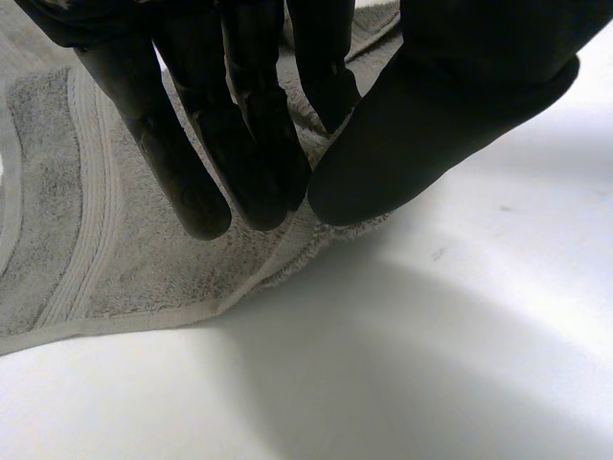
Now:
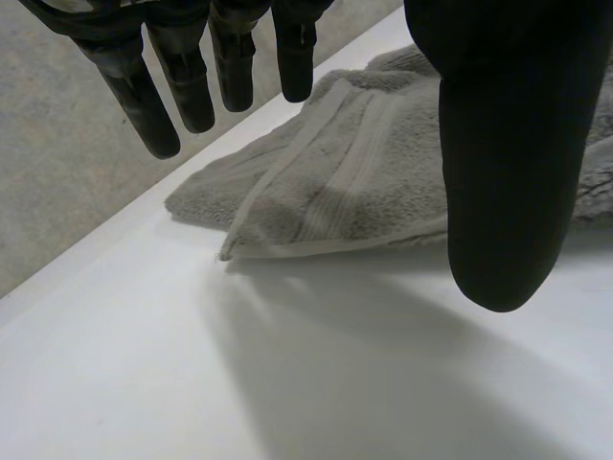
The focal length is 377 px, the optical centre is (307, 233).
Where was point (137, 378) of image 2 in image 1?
out of view
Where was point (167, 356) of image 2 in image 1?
out of view
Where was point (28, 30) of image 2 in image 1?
out of view
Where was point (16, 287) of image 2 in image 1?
out of view
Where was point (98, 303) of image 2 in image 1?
out of view
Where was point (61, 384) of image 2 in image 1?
out of view
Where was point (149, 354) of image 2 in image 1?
out of view
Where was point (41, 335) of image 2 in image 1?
out of view
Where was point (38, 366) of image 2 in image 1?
out of view
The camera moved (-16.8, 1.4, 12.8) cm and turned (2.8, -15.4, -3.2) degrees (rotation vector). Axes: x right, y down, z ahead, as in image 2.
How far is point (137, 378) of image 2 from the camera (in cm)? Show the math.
Match in image 1: out of view, so can't triangulate
Estimated depth ≈ 20.9 cm
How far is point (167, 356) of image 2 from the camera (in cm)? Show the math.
Match in image 1: out of view, so can't triangulate
Estimated depth ≈ 20.9 cm
